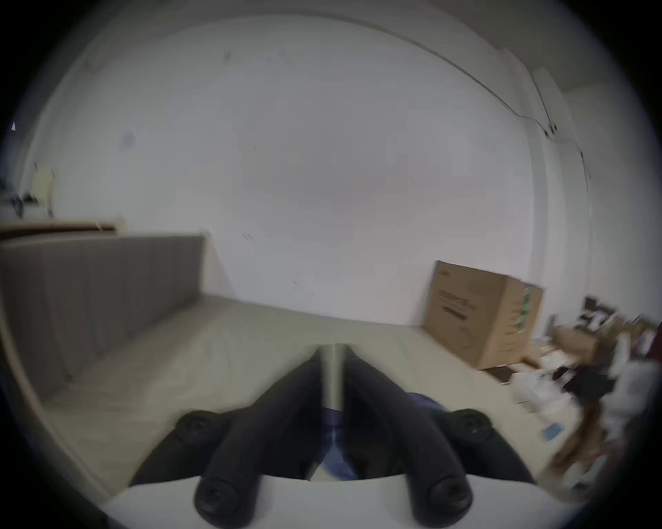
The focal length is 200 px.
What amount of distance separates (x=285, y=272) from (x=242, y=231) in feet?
1.193

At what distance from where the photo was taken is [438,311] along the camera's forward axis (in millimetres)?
1167

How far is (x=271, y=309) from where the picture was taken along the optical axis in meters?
1.159

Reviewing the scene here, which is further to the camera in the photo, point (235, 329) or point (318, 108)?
point (318, 108)

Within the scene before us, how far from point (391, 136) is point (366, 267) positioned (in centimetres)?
93.2

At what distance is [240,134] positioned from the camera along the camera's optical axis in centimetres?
101.5

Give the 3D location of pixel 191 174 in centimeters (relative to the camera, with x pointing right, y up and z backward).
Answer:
(-93.1, 60.5, -100.0)

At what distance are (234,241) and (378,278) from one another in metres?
0.925

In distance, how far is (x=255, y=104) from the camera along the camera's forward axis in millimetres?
997

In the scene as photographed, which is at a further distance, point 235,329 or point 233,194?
point 233,194

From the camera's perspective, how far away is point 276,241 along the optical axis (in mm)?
1128

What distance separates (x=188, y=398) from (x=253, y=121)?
148.5 centimetres

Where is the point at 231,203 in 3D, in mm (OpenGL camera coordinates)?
(-613, 379, -1066)

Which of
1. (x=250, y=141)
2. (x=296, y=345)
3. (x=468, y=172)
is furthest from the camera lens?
(x=468, y=172)

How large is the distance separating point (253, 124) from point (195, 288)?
3.612ft

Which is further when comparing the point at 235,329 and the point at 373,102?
the point at 373,102

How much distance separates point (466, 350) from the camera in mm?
832

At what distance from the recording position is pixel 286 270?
115.2cm

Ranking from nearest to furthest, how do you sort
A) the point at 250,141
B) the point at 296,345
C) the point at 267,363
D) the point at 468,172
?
the point at 267,363 → the point at 296,345 → the point at 250,141 → the point at 468,172

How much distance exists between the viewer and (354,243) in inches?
46.68

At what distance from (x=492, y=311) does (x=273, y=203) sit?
4.363 feet

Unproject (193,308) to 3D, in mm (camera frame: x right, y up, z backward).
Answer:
(-763, -240, -899)

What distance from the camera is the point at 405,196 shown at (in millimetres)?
1194
